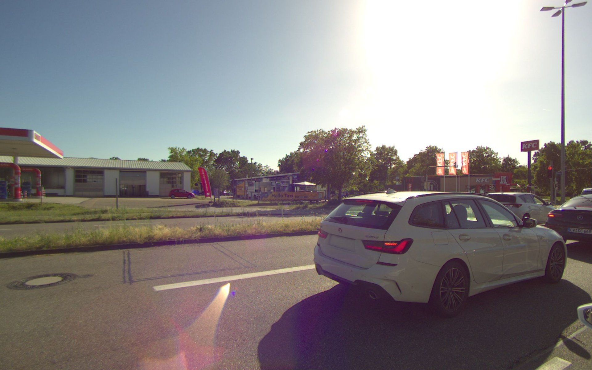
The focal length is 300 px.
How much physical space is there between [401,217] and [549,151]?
241ft

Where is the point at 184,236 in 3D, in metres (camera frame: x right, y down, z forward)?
(-3.07, 1.29, 8.23)

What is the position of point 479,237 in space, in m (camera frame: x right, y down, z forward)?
(2.38, 0.64, 3.99)

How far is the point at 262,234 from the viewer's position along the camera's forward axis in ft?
30.5

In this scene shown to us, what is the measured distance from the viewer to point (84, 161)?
160 ft

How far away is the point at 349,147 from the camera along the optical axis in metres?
32.3

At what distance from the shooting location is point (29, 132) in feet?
85.4

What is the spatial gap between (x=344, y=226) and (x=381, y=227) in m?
0.48

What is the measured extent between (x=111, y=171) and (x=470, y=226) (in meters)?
55.6

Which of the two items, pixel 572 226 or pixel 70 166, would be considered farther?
pixel 70 166

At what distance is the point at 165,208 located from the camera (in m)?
23.2

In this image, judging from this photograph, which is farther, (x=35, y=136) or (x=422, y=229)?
(x=35, y=136)

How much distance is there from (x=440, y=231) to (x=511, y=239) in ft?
5.10

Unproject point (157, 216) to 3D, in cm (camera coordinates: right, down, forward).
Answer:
(-874, 175, 1881)

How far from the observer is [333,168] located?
32848 millimetres

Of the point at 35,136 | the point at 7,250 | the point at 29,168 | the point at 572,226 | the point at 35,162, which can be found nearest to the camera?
the point at 7,250

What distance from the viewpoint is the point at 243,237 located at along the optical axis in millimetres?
8760

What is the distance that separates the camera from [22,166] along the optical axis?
115ft

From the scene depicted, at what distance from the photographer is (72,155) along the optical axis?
54415mm

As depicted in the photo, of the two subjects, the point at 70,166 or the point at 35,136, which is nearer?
the point at 35,136

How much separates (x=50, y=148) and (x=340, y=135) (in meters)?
31.7

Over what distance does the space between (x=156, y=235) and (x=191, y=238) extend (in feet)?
2.88

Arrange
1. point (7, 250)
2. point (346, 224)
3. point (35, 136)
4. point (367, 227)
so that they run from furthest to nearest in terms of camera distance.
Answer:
point (35, 136), point (7, 250), point (346, 224), point (367, 227)
